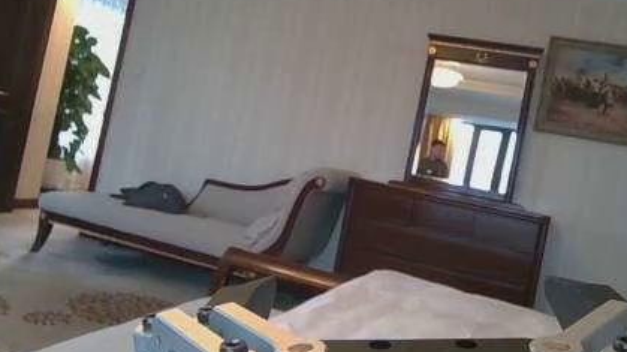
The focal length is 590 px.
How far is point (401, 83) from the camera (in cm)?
380.4
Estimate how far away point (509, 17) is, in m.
3.669
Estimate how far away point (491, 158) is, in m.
3.612
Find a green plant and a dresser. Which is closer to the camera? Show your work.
Green plant: at (83, 71), depth ≈ 519.6 cm
Dresser: at (478, 246), depth ≈ 317.8 cm
Comparison: 317.8 < 519.6
Closer: dresser
